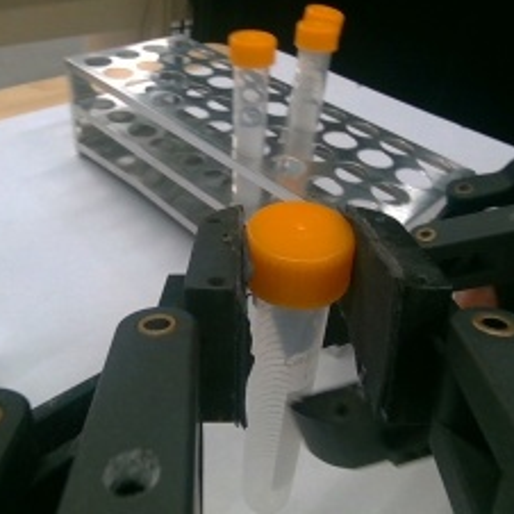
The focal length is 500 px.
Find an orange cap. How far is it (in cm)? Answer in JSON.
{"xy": [251, 42], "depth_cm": 21.5}
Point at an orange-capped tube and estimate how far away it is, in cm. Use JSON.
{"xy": [308, 278], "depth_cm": 9.0}
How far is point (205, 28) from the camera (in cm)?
143.1
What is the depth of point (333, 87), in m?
0.535
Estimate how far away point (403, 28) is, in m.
1.057
